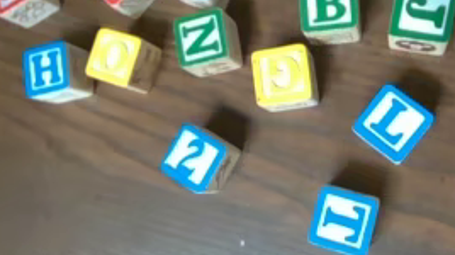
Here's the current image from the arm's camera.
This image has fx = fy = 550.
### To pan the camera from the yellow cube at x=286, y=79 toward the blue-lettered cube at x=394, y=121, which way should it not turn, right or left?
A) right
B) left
B

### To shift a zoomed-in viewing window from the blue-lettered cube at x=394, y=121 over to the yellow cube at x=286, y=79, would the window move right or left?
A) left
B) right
A

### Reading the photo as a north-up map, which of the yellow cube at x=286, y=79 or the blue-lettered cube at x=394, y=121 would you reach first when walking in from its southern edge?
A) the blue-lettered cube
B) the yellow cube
A

